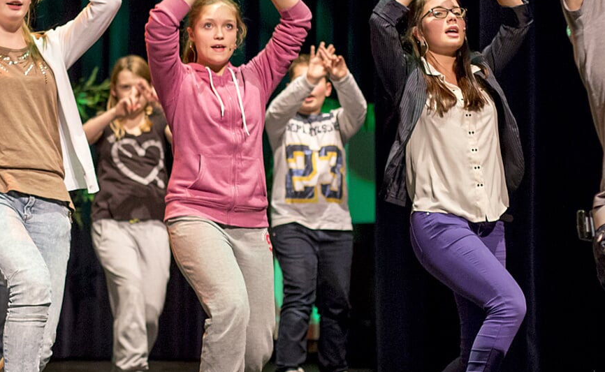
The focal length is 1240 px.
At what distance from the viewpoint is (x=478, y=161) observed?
13.4 feet

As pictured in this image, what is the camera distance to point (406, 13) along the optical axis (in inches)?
168

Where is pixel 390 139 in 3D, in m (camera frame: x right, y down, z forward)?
(0.46, -0.24, 6.59)

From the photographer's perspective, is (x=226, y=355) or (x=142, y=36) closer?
(x=226, y=355)

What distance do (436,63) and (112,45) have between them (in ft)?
13.0

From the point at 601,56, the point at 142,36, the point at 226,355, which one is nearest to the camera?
the point at 601,56

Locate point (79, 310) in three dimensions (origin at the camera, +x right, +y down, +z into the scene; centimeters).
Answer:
(-139, 78, 764)

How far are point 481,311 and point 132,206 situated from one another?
2055 millimetres

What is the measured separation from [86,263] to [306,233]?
2290mm

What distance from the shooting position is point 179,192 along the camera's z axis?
4016mm

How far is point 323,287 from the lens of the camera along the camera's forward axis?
19.5 feet

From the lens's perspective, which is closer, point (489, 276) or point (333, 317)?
point (489, 276)

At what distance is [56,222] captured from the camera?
12.5ft

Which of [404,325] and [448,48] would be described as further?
[404,325]

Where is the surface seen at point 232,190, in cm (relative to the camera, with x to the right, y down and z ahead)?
(-23, 1, 401)

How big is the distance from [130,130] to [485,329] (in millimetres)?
2401

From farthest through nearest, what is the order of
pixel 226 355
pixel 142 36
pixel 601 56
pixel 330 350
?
pixel 142 36 > pixel 330 350 > pixel 226 355 > pixel 601 56

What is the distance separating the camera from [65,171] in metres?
3.92

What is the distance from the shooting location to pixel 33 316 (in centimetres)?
365

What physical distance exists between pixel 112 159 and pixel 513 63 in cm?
196

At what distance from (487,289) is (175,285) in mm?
4114

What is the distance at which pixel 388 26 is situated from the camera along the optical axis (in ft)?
13.6

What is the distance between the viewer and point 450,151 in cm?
408
